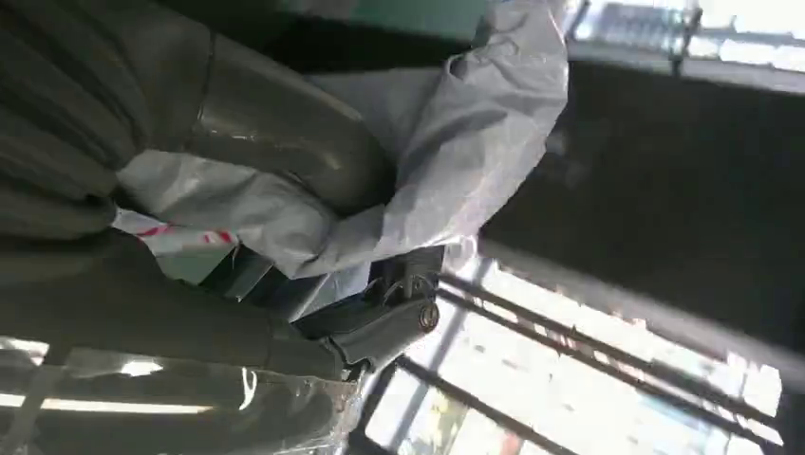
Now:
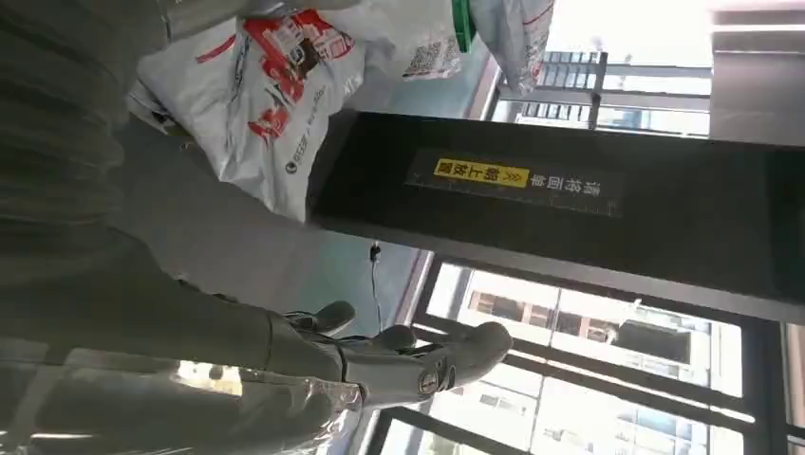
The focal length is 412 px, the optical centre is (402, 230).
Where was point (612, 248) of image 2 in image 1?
[548, 198]
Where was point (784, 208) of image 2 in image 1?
out of view
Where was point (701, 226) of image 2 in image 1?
[685, 179]
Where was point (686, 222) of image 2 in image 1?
[665, 171]
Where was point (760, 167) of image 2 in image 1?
out of view
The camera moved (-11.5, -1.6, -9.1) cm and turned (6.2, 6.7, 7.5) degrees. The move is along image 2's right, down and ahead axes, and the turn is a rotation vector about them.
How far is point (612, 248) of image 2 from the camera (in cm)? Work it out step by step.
Match in image 1: (548, 198)
Lens distortion: small
With the camera's turn undone = (548, 198) rotated by (-6.2, -6.7, -7.5) degrees = (493, 228)
Shift in x = 493 - 612 = -119 px
Pixels from centre = 493 - 402 = 91 px
Depth = (focal length * move right - pixels from centre * move ahead) / shift = (412 * (-11.5) - 91 * (-9.1)) / (-119) = (-4738 - (-828.1)) / (-119) = -3909.9 / (-119) = 32.9 cm
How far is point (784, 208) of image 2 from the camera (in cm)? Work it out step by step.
Match in image 1: out of view, so can't triangulate
Depth ~ 29.9 cm
